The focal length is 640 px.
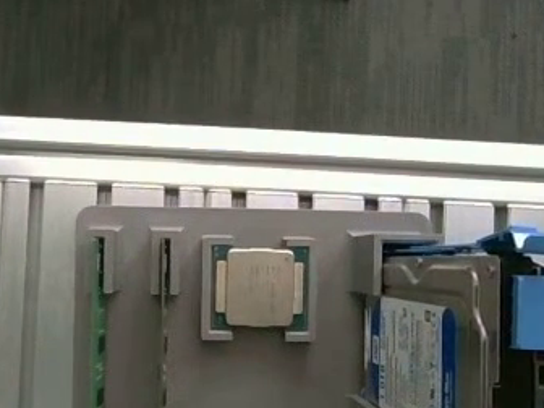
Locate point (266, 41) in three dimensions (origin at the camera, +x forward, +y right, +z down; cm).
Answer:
(126.0, -1.4, -31.3)

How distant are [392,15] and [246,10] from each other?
0.288m

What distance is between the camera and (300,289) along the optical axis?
36.2cm

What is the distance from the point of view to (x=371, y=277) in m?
0.348

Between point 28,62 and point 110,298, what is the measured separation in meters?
0.951

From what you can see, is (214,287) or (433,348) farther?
(214,287)

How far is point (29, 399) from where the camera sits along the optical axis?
352 mm

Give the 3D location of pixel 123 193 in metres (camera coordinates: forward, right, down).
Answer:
(0.370, -0.088, -0.006)

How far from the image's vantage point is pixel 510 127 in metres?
1.333

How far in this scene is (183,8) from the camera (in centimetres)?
123.6

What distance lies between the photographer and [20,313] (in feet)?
1.164

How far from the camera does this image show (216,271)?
1.170 feet

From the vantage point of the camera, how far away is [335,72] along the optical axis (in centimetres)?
127.9

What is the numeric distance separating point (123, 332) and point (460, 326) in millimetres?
186

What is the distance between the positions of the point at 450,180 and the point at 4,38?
40.33 inches

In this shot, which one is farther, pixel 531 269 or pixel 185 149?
pixel 185 149

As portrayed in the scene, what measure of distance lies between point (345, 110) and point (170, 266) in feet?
3.200

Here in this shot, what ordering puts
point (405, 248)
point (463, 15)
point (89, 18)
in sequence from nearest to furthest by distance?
point (405, 248) < point (89, 18) < point (463, 15)

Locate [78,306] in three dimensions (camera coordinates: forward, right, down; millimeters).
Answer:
(355, -112, 59)

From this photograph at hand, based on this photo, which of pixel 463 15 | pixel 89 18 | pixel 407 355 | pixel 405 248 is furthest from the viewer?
pixel 463 15

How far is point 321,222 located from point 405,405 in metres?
0.117

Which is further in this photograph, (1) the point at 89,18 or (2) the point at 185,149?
(1) the point at 89,18

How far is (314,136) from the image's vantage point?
39.3 centimetres
